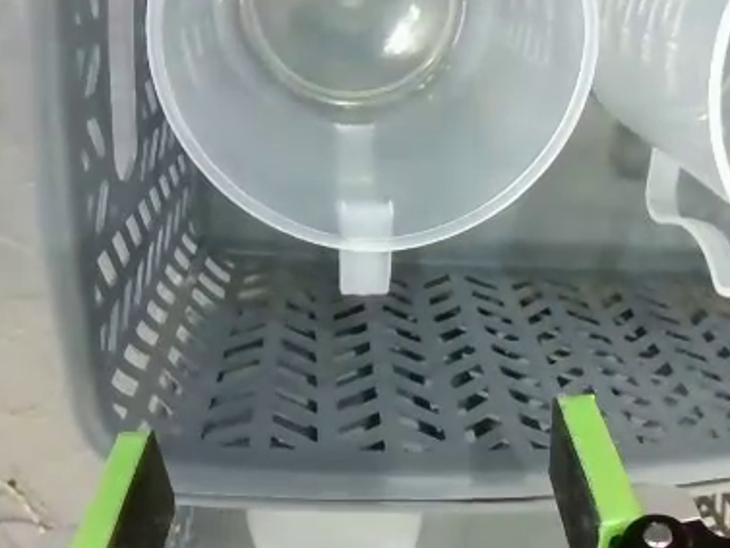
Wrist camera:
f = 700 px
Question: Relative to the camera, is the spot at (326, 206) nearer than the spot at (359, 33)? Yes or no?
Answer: yes

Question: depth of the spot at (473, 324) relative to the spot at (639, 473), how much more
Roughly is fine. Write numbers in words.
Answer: six centimetres

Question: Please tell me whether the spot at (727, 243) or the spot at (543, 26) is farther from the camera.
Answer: the spot at (727, 243)

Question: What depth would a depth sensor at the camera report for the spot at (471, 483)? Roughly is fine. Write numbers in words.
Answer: eighteen centimetres

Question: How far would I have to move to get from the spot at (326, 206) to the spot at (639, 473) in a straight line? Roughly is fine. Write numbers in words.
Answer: eleven centimetres

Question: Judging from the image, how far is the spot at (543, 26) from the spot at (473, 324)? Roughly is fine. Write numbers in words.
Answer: eleven centimetres

